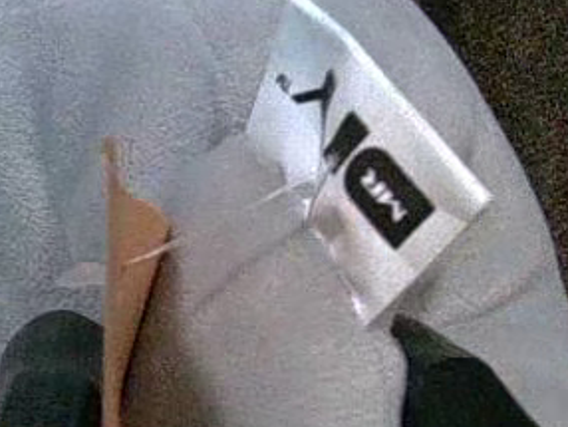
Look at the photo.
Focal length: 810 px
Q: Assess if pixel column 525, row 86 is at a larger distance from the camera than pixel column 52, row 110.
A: yep
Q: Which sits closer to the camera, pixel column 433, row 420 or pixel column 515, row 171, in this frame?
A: pixel column 433, row 420
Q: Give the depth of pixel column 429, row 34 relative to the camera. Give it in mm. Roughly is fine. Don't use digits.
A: one hundred sixty-five millimetres
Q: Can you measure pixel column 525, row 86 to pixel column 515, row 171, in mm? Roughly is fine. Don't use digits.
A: fifty-four millimetres
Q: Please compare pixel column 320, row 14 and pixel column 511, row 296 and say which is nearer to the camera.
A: pixel column 320, row 14
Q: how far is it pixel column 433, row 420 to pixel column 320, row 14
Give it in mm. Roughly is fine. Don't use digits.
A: forty-three millimetres
